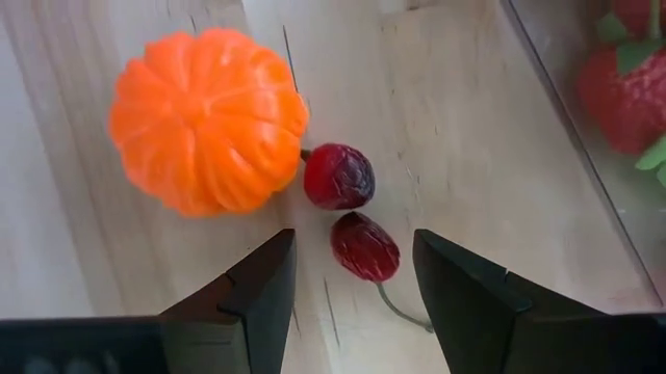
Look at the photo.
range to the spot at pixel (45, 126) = 0.109 meters
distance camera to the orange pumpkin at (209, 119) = 0.081 meters
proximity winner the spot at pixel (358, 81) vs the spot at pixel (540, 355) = The spot at pixel (540, 355)
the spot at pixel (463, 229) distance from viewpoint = 0.124 meters
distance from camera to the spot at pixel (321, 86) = 0.118 meters
